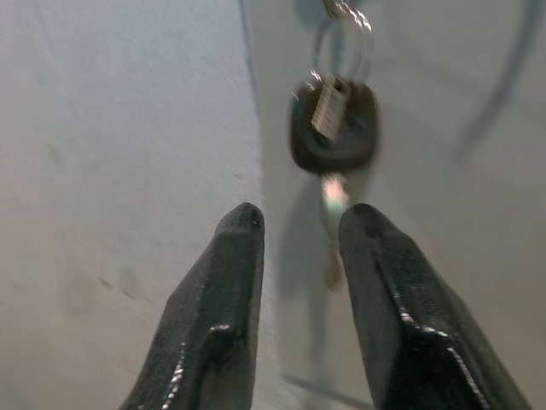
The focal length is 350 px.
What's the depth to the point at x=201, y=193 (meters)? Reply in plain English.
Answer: The point at x=201, y=193 sits about 0.180 m away.
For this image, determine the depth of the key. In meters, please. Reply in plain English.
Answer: Close to 0.120 m.
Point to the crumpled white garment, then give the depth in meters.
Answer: The camera can't see the crumpled white garment from here.
